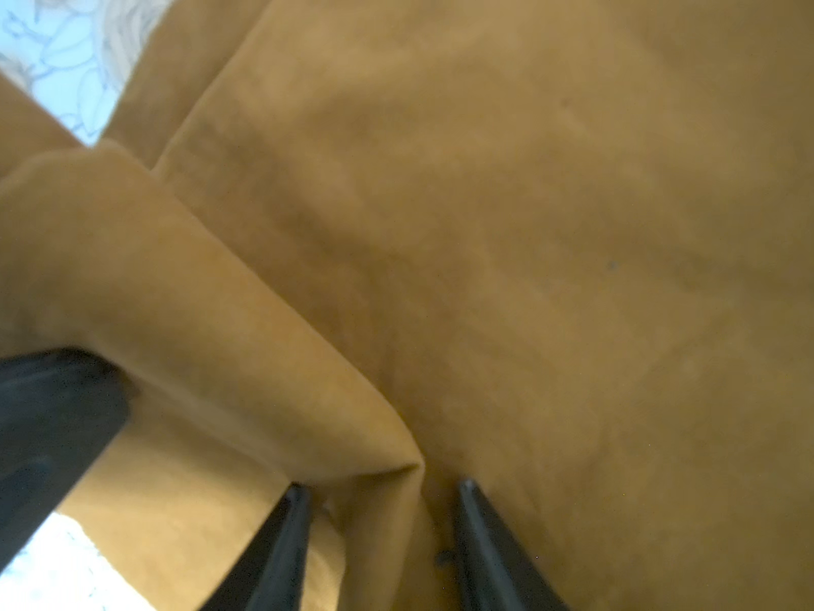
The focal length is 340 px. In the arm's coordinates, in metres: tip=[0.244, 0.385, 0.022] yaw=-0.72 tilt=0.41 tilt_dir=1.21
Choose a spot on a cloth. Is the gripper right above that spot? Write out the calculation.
Cloth: at (422, 243)
Where the gripper would land: (382, 500)
Gap right in the image ≈ 0.010 m
Gap up in the image ≈ 0.066 m
Image right, in the arm's axes = (cos(yaw), sin(yaw)) = (cos(-0.72), sin(-0.72)) = (0.752, -0.659)
Image up, in the arm's axes = (-sin(yaw), cos(yaw)) = (0.659, 0.752)
Move = gap right · image right + gap up · image up = 0.010 · (0.752, -0.659) + 0.066 · (0.659, 0.752) = (0.051, 0.043) m
Target = tip + move = (0.244, 0.385) + (0.051, 0.043) = (0.295, 0.428) m
Distance to move = √(0.051² + 0.043²) = 0.067 m
Lined up (within 0.02 m)? 0.067 ≥ 0.02, so no
